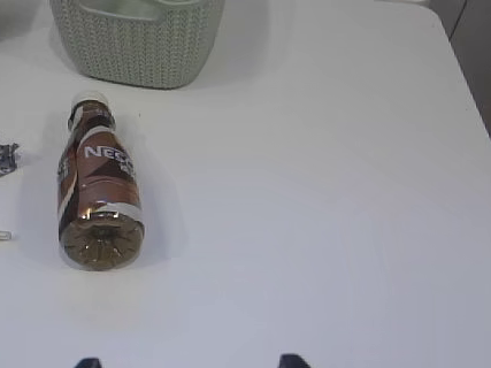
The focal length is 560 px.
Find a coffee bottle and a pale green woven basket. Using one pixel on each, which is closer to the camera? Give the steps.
Coffee bottle: pixel (101, 224), depth: about 36.8 cm
Pale green woven basket: pixel (139, 43), depth: about 49.2 cm
Comparison: 36.8 < 49.2
Answer: coffee bottle
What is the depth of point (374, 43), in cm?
61.6
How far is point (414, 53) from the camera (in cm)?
60.7
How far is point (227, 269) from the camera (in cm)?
41.2
